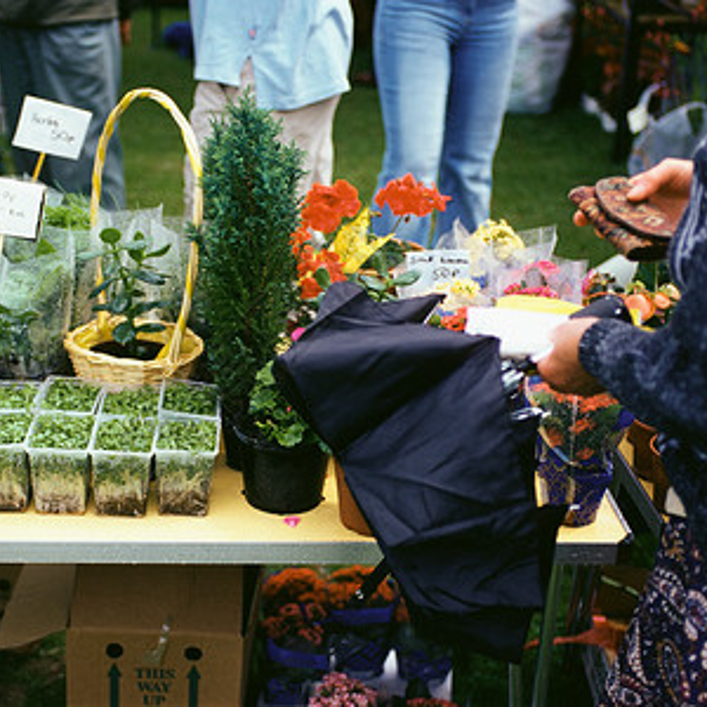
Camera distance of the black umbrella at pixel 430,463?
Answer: It's 1783 mm away.
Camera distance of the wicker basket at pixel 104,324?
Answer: It's 2224 mm away.
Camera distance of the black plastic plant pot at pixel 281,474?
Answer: It's 2011 mm away.
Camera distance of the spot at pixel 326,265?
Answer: It's 2066 mm away.
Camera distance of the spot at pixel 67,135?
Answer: It's 2274 mm away.
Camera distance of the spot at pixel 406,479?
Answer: It's 1795 mm away.
